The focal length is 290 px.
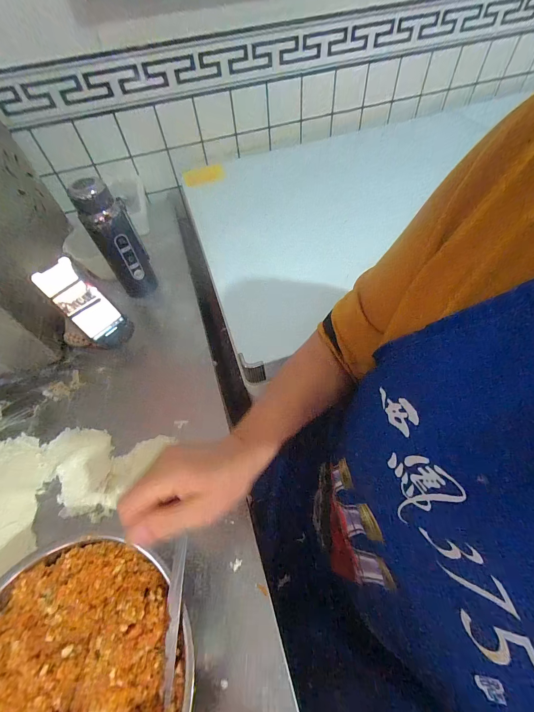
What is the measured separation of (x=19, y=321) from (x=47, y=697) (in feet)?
1.527

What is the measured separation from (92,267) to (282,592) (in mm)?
715

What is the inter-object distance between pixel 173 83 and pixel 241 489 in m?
0.946

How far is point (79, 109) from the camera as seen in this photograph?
28.57 inches

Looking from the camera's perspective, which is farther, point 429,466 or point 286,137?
point 286,137

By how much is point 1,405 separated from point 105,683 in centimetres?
47.5

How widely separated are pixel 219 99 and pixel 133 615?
1032 millimetres

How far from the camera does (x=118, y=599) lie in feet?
0.892

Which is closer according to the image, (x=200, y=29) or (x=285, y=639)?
(x=285, y=639)

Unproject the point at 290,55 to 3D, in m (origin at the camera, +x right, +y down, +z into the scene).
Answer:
(0.055, -0.715, 0.700)

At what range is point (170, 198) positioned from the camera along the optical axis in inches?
35.02

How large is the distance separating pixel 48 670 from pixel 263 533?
248mm

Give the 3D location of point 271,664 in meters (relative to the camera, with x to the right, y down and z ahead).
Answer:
(0.004, 0.328, 0.312)

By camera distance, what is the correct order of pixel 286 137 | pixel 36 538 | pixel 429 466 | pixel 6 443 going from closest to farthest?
pixel 429 466 < pixel 36 538 < pixel 6 443 < pixel 286 137

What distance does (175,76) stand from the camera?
2.383 feet

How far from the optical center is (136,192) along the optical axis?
0.805 meters

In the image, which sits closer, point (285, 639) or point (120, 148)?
point (285, 639)

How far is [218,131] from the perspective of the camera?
0.920m

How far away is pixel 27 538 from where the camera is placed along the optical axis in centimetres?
39.1

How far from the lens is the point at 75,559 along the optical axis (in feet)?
1.007

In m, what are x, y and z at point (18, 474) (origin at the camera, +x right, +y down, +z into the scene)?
(-0.373, 0.178, 0.442)

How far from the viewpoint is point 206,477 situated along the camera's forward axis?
0.862 ft

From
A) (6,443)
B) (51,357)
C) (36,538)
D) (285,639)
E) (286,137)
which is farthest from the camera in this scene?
(286,137)
